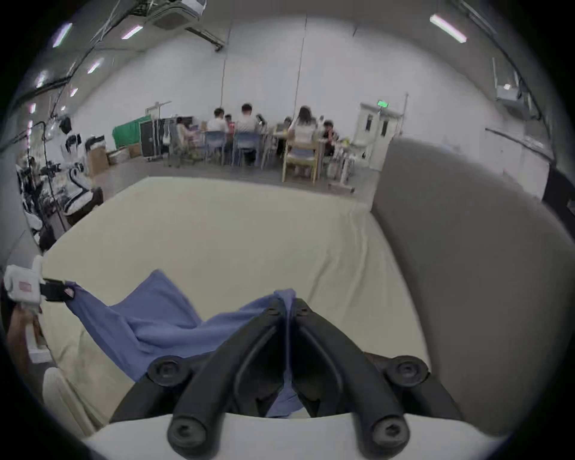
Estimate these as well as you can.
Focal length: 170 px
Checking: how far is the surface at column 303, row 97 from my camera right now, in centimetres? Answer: 424.3 cm.
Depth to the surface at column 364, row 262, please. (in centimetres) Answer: About 63.7 cm.
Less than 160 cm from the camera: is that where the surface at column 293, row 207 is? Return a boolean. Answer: True
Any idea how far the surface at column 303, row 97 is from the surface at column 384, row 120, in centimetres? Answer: Somewhere around 279.6 cm.
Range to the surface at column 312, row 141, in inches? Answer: Close to 98.3 in.
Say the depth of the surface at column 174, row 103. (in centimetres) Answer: Close to 439.6 cm.
